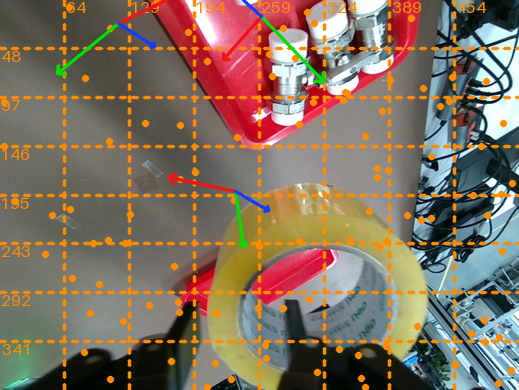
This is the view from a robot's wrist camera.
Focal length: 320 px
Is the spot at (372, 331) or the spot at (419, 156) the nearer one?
The spot at (372, 331)
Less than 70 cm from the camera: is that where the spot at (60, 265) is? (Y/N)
Y
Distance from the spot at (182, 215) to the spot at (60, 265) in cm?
Roughly 19.1 cm
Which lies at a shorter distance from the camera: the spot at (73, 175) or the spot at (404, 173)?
The spot at (73, 175)
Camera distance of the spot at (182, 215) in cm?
Roughly 49.5 cm
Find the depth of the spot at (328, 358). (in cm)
Roughly 11.2 cm
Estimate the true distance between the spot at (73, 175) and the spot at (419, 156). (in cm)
Roughly 62.8 cm
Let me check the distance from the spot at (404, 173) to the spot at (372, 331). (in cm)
Roughly 58.0 cm
